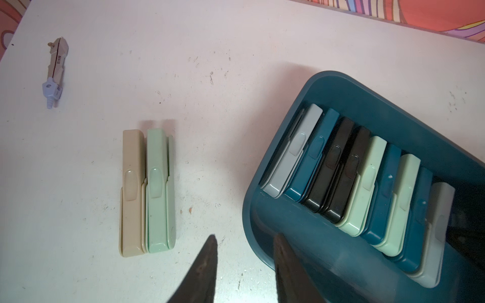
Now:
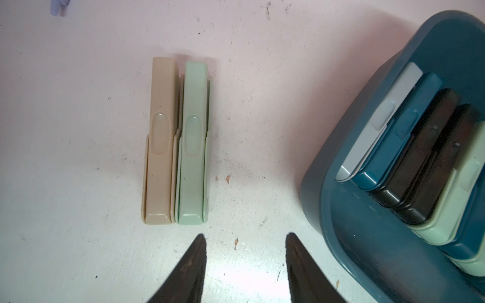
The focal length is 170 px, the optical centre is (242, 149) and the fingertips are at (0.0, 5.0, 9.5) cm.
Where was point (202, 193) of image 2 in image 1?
[166, 225]
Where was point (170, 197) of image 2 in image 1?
[141, 232]
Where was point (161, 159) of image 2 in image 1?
[132, 204]
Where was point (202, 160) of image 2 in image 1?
[164, 199]
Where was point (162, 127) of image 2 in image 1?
[132, 180]
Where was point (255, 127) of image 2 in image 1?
[209, 166]
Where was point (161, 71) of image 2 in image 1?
[129, 139]
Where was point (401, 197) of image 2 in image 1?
[320, 202]
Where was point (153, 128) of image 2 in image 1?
[125, 182]
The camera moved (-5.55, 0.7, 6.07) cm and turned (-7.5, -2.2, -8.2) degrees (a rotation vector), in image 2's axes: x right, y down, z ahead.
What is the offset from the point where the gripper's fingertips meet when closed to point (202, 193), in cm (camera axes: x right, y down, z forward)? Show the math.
Match in image 1: (166, 225)
Lens distortion: small
Corrected for the turn = (166, 225) rotated by (7.5, 2.2, 8.2) degrees = (169, 188)
Parallax in x = 169 - 202 = -33 px
Pixels from centre = 169 - 242 = -73 px
Depth = (focal length * move right - pixels from centre * move ahead) / parallax = (170 * (-5.55) - (-73) * 6.07) / (-33) = (-943.5 - (-443.11)) / (-33) = -500.39 / (-33) = 15.2 cm
Right of the camera ≈ -3.6 cm
Down from the camera ≈ 3.7 cm
Offset = (right, down, depth) - fingertips = (-3.6, 3.7, 15.2) - (0.0, 5.0, 9.5) = (-3.6, -1.3, 5.7) cm
Would the fingertips close on that exact spot? no
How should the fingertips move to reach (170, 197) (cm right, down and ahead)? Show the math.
Match in image 1: (141, 232)
Lens distortion: small
Corrected for the turn = (141, 232) rotated by (7.5, 2.2, 8.2) degrees = (146, 191)
Parallax in x = 146 - 170 = -24 px
Pixels from centre = 146 - 242 = -96 px
Depth = (focal length * move right - pixels from centre * move ahead) / parallax = (170 * (-5.55) - (-96) * 6.07) / (-24) = (-943.5 - (-582.72)) / (-24) = -360.78 / (-24) = 15.0 cm
Right of the camera ≈ -6.4 cm
Down from the camera ≈ 4.0 cm
Offset = (right, down, depth) - fingertips = (-6.4, 4.0, 15.0) - (0.0, 5.0, 9.5) = (-6.4, -1.0, 5.5) cm
Would the fingertips close on that exact spot? no
